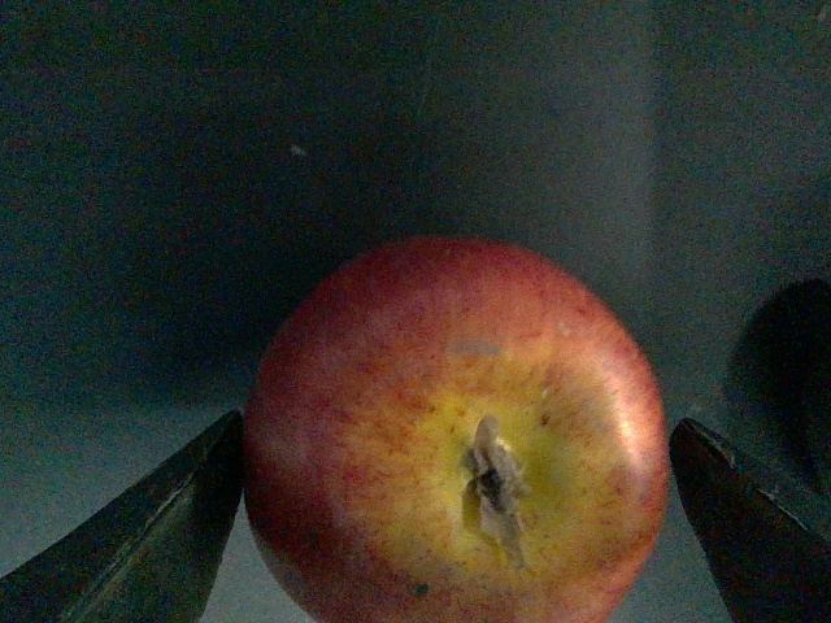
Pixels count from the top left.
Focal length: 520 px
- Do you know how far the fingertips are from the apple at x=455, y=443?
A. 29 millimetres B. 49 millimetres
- A. 29 millimetres
